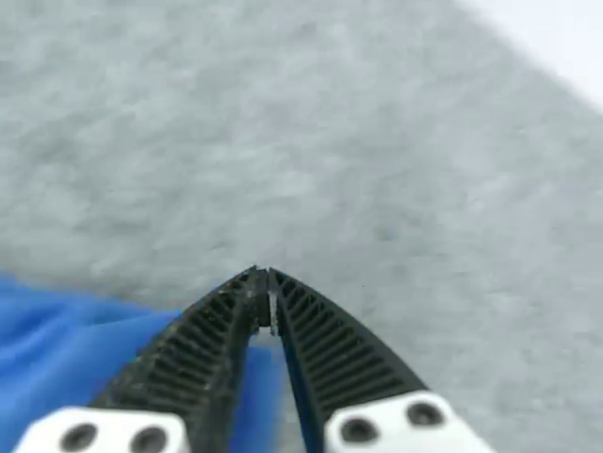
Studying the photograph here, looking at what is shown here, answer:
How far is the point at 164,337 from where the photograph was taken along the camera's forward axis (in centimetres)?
9.9

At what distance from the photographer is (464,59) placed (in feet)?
0.756

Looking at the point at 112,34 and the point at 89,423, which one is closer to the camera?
the point at 89,423

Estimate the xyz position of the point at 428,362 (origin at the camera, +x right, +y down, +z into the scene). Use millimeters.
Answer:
(58, 63, 190)

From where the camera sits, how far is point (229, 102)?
171mm

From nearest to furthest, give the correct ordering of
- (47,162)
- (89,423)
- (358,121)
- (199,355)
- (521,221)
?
1. (89,423)
2. (199,355)
3. (47,162)
4. (358,121)
5. (521,221)

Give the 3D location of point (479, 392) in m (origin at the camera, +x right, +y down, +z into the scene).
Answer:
(0.084, 0.079, 0.199)

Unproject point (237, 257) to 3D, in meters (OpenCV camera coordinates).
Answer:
(-0.022, 0.014, 0.163)

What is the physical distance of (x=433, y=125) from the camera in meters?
0.213

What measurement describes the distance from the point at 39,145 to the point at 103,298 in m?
0.055

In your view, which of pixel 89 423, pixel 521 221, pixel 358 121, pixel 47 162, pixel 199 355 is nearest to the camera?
pixel 89 423

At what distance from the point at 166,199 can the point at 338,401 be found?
0.327ft

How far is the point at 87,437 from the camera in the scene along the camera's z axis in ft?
0.243

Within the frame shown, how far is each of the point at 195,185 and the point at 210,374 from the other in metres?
0.085

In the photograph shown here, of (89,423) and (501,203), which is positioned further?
(501,203)

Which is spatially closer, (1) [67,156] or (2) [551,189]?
(1) [67,156]

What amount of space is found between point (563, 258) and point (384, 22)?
0.160 metres

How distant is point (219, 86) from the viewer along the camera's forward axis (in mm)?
170

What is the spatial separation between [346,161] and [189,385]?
0.126 meters

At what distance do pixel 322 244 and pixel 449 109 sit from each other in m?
0.104

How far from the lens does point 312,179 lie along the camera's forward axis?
18.1 cm

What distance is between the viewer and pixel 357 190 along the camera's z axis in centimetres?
19.0

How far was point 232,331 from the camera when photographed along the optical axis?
10.2 cm
